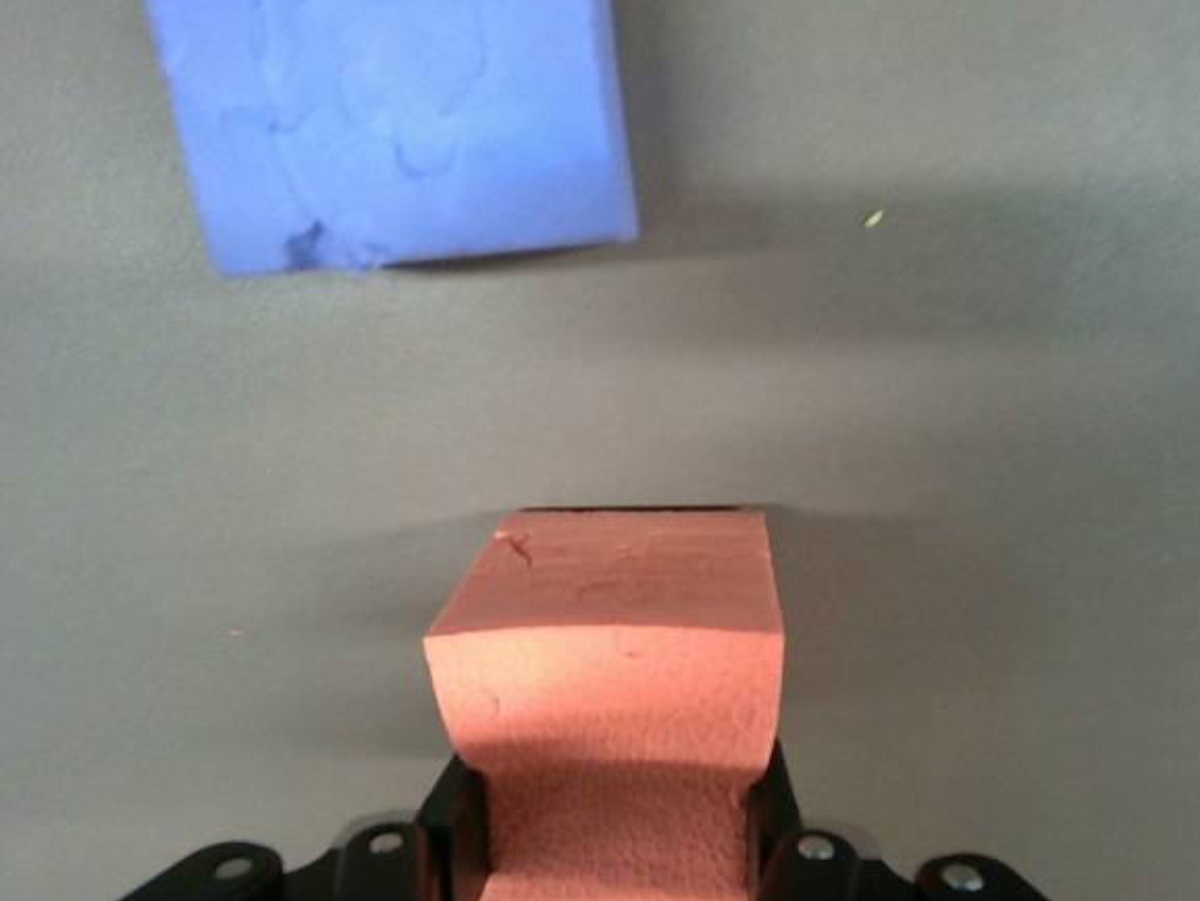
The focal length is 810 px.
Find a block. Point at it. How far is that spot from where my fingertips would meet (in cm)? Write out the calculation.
Where the fingertips would meet: pixel (621, 807), depth ≈ 16.4 cm
Block: pixel (362, 130), depth ≈ 11.6 cm
Ahead = object depth - fingertip depth = 11.6 - 16.4 = -4.8 cm
Right of the fingertips ≈ -3.4 cm
Down from the fingertips ≈ -11.6 cm
Straight-line distance = √(ahead² + right² + down²) = √((-4.8)² + (-3.4)² + (-11.6)²) = 13.0 cm
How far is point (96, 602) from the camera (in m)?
0.202
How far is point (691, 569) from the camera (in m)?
0.153
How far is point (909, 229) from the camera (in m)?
0.174
